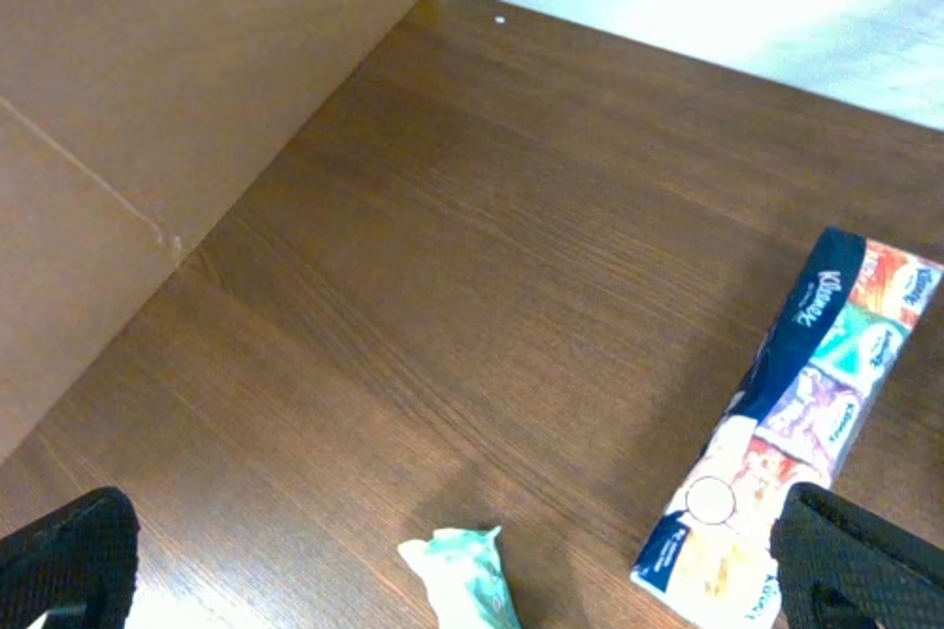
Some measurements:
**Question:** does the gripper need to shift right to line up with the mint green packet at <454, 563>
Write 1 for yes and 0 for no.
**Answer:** 0

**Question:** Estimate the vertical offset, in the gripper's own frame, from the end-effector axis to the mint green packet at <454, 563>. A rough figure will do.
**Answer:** 24 centimetres down

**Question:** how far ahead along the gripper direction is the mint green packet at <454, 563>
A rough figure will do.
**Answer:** 20 centimetres

